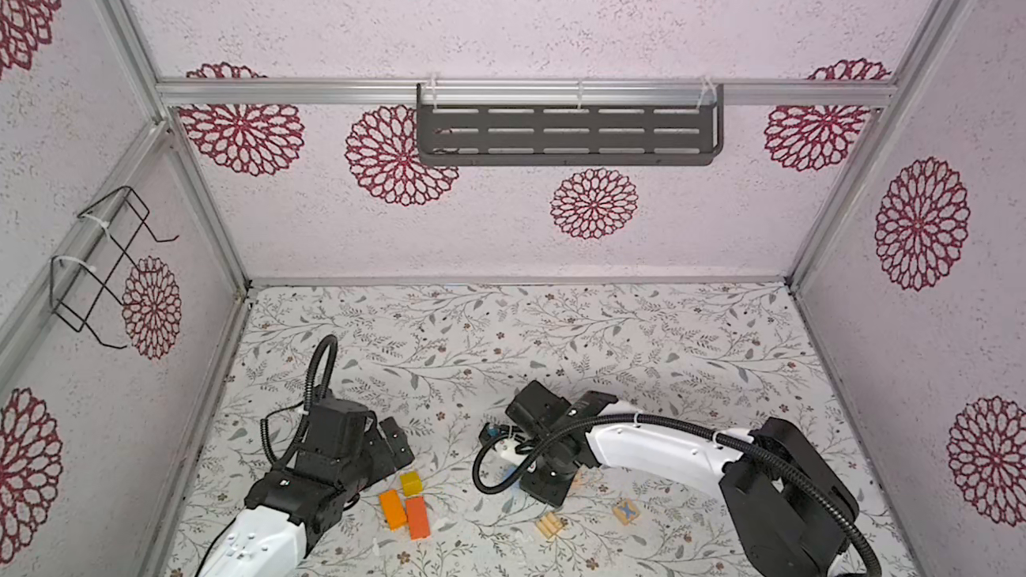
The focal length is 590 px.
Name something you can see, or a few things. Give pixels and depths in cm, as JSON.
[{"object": "red rectangular block", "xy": [415, 507], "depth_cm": 92.1}, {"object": "striped wooden cube block", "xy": [547, 525], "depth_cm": 89.3}]
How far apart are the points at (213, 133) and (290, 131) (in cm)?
13.2
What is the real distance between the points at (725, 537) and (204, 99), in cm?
108.1
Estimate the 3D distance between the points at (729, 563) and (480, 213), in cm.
75.0
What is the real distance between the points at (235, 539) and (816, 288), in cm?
120.2
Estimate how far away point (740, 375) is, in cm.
108.6
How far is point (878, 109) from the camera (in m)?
0.972
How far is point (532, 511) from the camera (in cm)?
92.2
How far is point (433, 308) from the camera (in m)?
1.195
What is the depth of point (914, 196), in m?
0.950
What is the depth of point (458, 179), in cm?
110.5
